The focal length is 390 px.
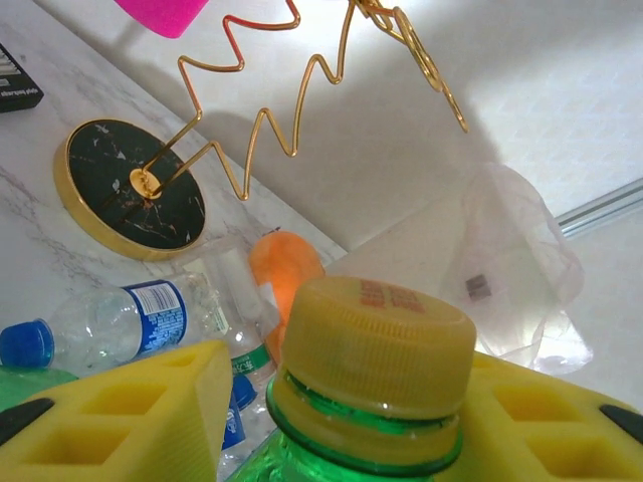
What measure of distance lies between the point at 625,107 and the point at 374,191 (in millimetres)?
396

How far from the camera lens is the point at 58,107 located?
37.8 cm

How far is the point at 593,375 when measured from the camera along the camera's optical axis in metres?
0.655

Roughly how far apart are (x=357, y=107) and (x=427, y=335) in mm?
535

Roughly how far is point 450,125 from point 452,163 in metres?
0.078

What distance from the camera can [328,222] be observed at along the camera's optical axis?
0.736 m

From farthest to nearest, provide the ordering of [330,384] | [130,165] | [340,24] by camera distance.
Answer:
[340,24] → [130,165] → [330,384]

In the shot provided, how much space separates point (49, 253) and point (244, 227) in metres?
0.258

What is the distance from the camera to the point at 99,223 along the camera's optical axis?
0.335 m

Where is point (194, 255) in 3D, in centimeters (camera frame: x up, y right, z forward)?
(-1.6, -12.1, 37.7)

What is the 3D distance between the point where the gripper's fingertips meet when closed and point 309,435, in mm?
33

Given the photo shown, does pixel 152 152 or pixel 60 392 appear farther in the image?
pixel 152 152

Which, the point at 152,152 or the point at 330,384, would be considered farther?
the point at 152,152

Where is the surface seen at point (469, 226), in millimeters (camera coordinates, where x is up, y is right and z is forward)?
(14, 167, 437)

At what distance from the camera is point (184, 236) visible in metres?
0.407

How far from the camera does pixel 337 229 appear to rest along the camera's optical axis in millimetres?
754

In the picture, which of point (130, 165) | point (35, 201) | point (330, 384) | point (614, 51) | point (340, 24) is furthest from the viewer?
point (614, 51)

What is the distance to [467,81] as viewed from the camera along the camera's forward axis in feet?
1.753

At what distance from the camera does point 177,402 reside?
65 millimetres

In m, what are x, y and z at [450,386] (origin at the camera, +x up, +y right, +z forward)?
(-0.023, 0.021, 0.062)

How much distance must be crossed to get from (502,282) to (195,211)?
1.107ft

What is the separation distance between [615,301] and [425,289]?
465 millimetres

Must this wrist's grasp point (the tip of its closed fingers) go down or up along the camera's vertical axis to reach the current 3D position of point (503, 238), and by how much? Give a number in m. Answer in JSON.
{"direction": "up", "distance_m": 0.030}

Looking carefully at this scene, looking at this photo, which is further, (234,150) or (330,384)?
(234,150)

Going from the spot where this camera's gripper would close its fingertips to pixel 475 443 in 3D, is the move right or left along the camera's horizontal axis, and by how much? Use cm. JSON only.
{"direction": "right", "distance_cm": 2.5}

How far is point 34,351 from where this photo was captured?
0.236 m

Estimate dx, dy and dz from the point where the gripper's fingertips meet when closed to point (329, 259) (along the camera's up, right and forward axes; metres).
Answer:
(-0.007, 0.015, 0.612)
